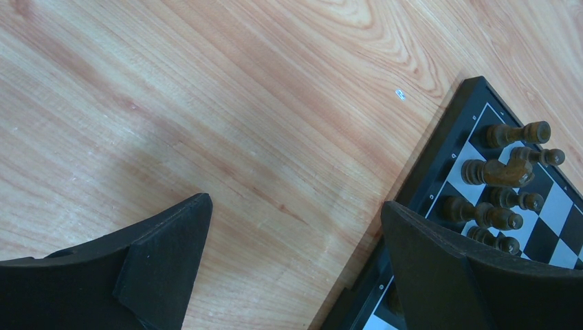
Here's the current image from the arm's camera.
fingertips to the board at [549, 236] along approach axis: 2.8 cm
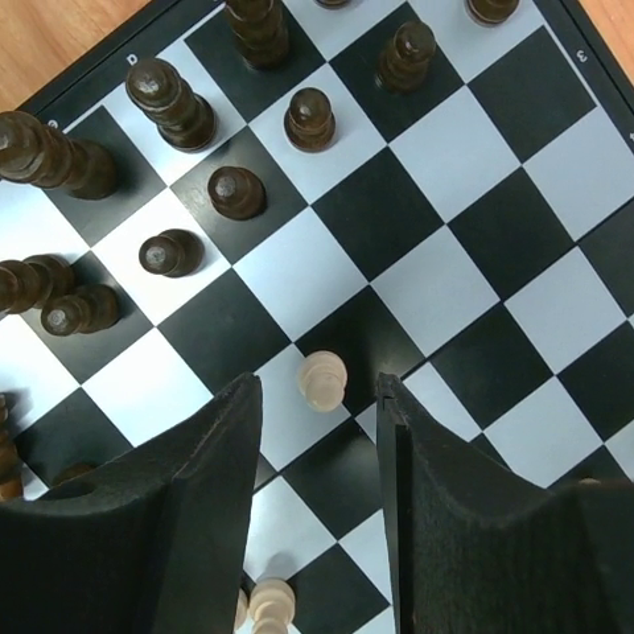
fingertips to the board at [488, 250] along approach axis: 5.6 cm
